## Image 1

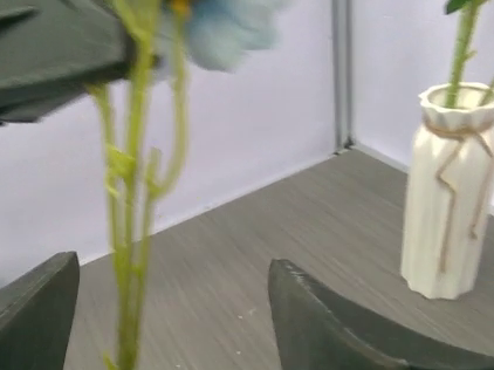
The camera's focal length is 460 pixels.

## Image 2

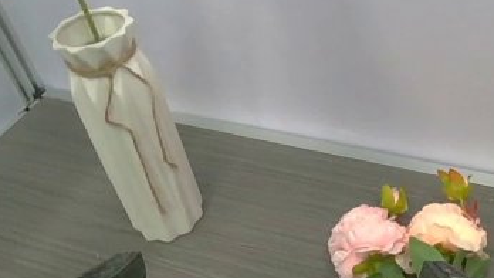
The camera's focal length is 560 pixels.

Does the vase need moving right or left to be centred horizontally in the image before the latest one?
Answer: left
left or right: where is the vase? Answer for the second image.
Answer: left
